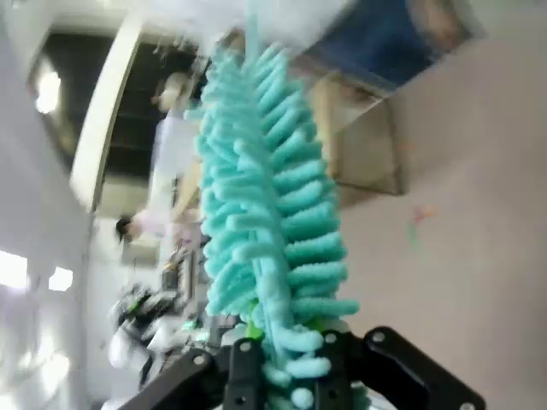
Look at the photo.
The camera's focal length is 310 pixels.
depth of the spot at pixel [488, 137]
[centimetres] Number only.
35.7
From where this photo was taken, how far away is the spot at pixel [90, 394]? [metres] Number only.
4.358
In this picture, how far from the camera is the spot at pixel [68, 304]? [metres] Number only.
3.984
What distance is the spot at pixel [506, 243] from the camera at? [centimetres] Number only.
31.9
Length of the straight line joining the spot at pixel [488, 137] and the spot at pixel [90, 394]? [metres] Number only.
6.605
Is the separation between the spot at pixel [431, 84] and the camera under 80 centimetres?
yep
